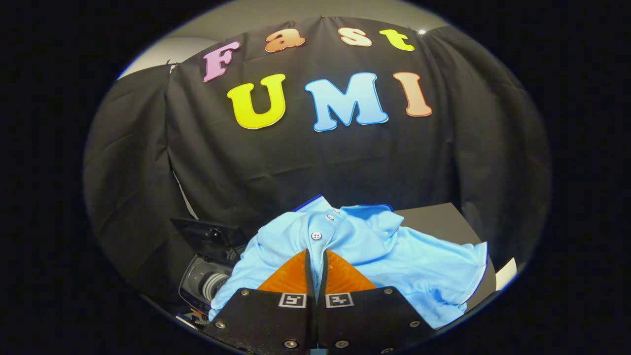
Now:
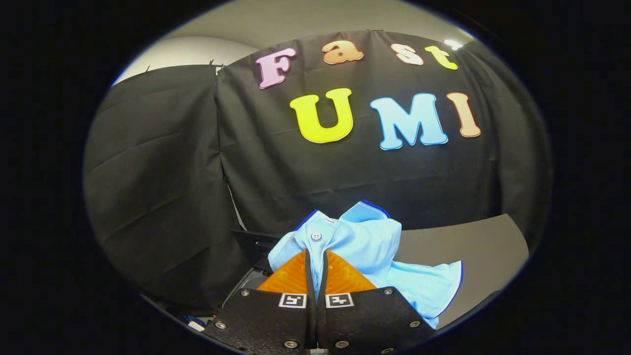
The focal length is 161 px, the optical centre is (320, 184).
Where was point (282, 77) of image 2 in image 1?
[223, 69]
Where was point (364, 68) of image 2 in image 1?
[303, 53]
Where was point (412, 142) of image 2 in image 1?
[347, 122]
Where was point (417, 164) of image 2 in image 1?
[355, 145]
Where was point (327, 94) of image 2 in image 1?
[262, 81]
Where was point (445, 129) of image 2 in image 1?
[386, 108]
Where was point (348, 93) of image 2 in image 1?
[282, 79]
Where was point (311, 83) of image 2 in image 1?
[249, 72]
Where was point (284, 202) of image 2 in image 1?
[226, 190]
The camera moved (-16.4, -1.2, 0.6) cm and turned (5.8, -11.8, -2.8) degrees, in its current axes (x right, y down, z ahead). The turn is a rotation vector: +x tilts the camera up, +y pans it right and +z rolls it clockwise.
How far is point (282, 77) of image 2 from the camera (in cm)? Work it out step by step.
In image 1: (223, 69)
Lens distortion: too large to triangulate
Depth by eye ~ 70.8 cm
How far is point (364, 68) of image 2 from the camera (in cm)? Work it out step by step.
In image 1: (303, 53)
Lens distortion: too large to triangulate
Depth by eye ~ 61.5 cm
